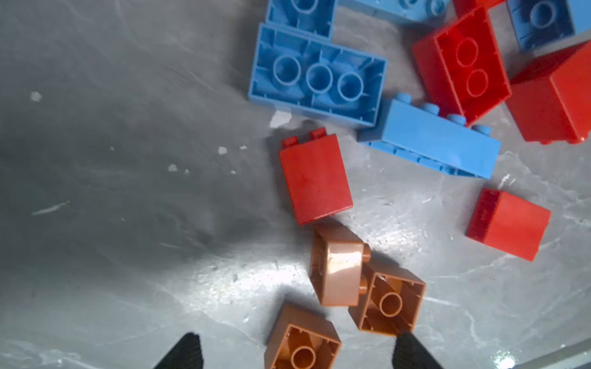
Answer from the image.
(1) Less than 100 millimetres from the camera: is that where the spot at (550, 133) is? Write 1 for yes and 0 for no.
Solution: 0
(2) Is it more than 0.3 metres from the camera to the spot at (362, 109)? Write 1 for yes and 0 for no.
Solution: 0
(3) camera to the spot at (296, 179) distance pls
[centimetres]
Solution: 14.8 centimetres
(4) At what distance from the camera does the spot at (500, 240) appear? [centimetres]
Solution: 16.7 centimetres
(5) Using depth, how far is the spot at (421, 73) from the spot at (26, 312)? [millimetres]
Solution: 243 millimetres
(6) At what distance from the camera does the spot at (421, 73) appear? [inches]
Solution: 6.2 inches
